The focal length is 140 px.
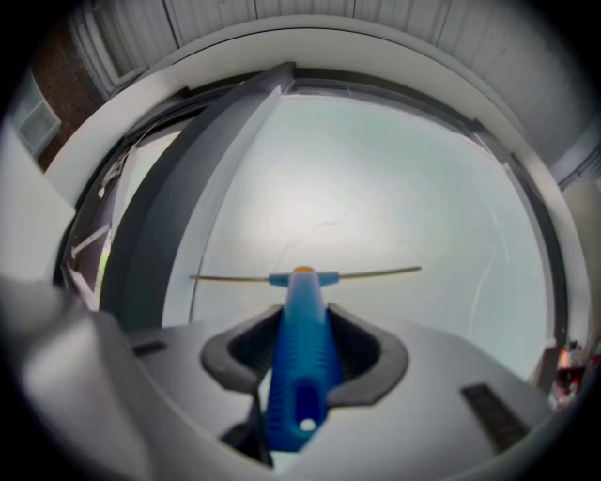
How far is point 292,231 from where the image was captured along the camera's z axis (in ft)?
0.73

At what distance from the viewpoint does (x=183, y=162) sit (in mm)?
144

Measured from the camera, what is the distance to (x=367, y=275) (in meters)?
0.19

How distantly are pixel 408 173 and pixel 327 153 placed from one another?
0.20m

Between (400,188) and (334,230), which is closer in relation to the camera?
(334,230)

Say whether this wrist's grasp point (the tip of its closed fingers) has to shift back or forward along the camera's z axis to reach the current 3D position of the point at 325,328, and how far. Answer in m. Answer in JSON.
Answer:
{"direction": "back", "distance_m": 0.027}

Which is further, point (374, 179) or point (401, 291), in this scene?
point (374, 179)

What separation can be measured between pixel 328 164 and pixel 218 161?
0.22 meters

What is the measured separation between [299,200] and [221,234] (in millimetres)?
150

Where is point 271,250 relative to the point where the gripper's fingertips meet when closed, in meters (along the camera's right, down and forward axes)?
(-0.043, -0.033, 0.104)

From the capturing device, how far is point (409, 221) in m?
0.23

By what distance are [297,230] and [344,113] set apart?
1.626 ft

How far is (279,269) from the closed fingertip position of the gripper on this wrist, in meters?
0.10

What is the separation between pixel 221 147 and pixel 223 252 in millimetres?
195

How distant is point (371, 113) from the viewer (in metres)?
0.41

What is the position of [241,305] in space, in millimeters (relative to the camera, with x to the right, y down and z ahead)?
(-89, 98, 180)

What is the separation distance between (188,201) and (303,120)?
1.351 feet

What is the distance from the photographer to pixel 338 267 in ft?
0.66

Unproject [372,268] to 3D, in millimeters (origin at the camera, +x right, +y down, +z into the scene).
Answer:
(103, 47, 198)

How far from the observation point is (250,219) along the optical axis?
0.23 m

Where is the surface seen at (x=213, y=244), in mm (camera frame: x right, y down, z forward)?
(-155, 13, 216)

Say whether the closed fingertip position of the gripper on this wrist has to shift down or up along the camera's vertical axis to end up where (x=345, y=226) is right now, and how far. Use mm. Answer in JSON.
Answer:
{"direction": "up", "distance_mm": 70}

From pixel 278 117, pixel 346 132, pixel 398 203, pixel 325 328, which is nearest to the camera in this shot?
pixel 325 328

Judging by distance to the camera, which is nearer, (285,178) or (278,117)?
(285,178)

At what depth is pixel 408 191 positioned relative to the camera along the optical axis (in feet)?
0.84

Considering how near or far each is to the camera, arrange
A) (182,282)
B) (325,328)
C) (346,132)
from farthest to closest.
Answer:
(346,132), (182,282), (325,328)

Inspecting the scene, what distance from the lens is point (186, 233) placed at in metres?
0.17
